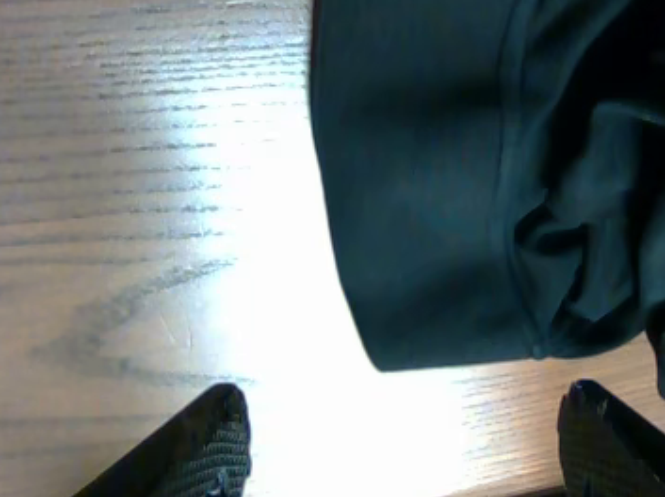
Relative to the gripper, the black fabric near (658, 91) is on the right.
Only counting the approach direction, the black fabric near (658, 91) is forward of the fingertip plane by 107 mm.
